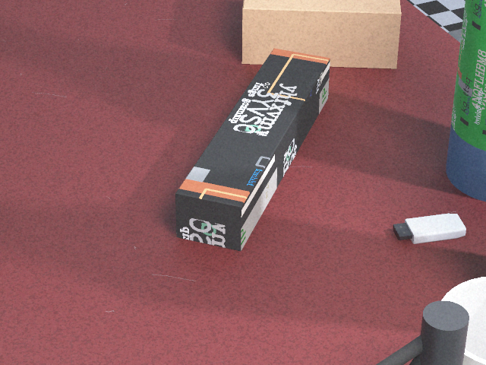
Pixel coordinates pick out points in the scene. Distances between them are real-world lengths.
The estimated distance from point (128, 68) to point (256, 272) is 27.6 cm.
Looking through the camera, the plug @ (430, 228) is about 84.7 cm away.
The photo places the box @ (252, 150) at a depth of 86.8 cm.
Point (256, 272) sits 82.0 cm from the camera.
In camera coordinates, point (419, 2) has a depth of 291.5 cm.
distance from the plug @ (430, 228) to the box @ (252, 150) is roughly 12.9 cm
